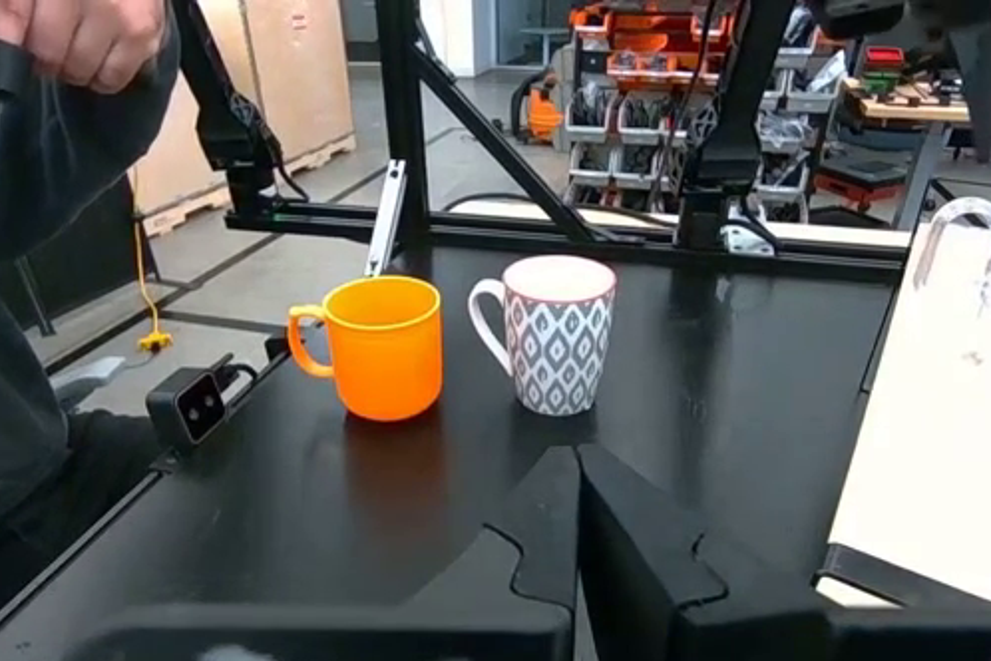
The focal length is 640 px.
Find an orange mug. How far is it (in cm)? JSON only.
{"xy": [395, 355], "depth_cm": 45.1}
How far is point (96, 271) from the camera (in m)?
2.630
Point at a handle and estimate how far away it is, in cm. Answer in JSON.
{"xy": [488, 287], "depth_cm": 48.3}
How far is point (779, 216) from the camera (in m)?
2.132
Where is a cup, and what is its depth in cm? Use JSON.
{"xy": [554, 291], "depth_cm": 45.2}
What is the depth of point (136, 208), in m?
2.788
